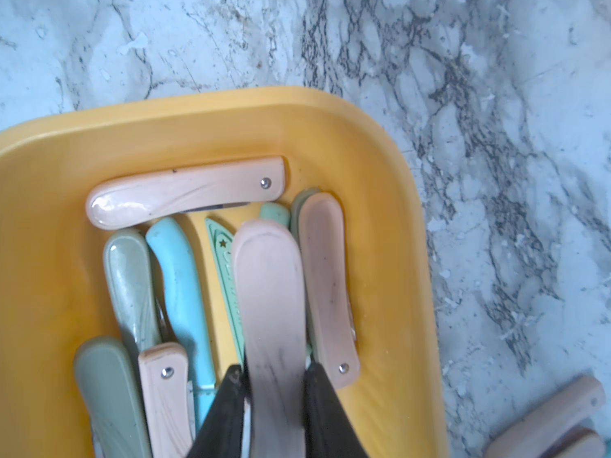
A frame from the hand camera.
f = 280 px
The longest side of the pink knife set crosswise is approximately 10.0 cm.
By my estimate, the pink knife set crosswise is 13.7 cm from the camera.
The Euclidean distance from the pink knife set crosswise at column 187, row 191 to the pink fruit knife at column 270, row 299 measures 7.7 cm.
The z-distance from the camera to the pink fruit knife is 8.4 cm.
